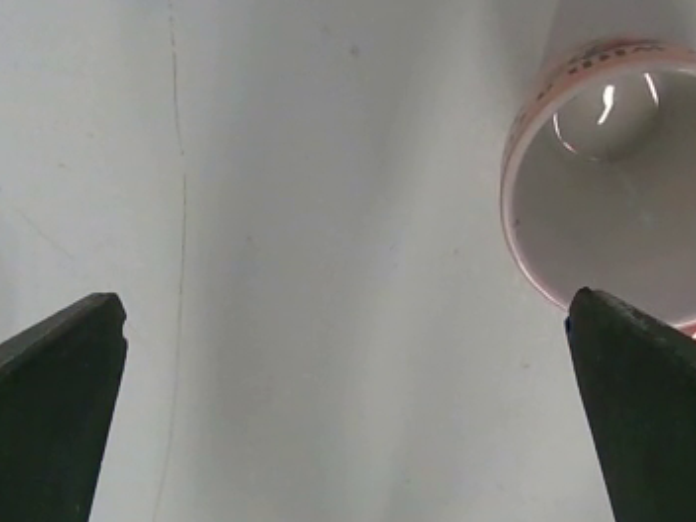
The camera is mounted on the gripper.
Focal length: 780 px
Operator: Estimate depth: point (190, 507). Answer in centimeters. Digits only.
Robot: 37.2
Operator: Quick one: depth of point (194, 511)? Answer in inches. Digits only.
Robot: 14.7
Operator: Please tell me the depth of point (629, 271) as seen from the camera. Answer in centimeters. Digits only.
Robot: 20.1
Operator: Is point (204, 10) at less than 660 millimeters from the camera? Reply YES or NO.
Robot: YES
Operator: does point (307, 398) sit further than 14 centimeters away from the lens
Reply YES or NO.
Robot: YES
